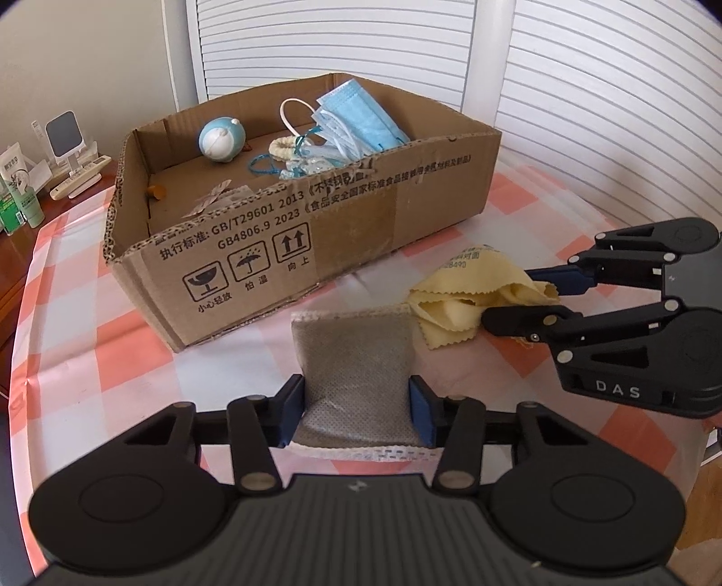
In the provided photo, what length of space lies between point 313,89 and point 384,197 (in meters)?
0.253

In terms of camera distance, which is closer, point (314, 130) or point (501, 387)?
point (501, 387)

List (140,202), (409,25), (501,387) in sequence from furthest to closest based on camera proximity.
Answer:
(409,25)
(140,202)
(501,387)

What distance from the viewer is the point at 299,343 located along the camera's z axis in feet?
0.503

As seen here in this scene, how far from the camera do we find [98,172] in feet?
1.437

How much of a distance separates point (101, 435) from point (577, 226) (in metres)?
0.395

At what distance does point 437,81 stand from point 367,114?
296mm

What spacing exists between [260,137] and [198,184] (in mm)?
110

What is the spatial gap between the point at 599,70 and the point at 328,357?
1.435ft

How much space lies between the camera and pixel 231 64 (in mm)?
609

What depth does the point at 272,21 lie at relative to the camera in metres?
0.479

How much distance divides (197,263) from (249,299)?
1.62 inches

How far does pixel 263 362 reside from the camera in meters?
0.173

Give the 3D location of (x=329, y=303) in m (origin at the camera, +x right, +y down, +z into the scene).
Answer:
(-0.017, 0.001, 0.199)

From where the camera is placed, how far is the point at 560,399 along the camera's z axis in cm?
15.7

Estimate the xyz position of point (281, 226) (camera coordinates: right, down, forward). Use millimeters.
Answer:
(-37, -36, 155)

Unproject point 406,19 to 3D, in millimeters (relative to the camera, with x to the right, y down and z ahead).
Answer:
(73, -425, 370)

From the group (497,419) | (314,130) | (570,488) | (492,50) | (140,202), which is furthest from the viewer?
(492,50)

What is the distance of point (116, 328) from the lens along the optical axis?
0.593 ft

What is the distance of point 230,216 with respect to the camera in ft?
0.443

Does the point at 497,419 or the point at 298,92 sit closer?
the point at 497,419

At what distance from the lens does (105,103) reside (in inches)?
21.17

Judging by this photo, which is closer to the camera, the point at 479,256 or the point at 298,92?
the point at 479,256
